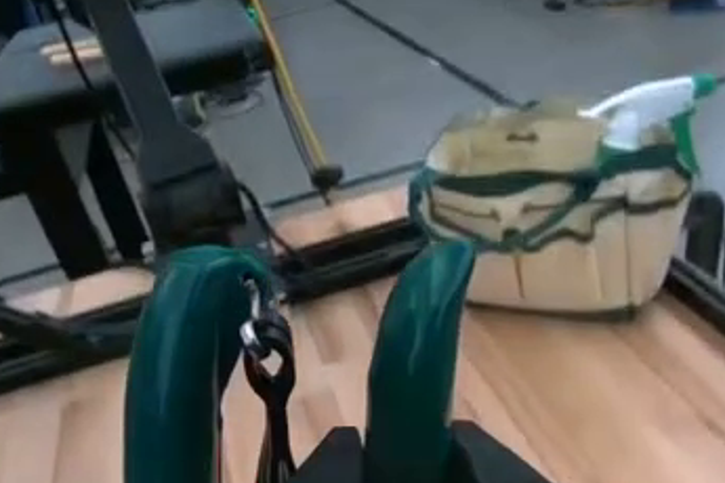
- Pushing it away from the image centre, which direction does the bag @ (564, 211) go: right or left?
= right
- Measured horizontally, which side edge of the photo is a longer distance from the bag @ (564, 211): left or right?
= left
- If this image were split down the middle into two tiles, which tile would hold the green-and-white spray bottle @ (658, 101), right or left?
= right
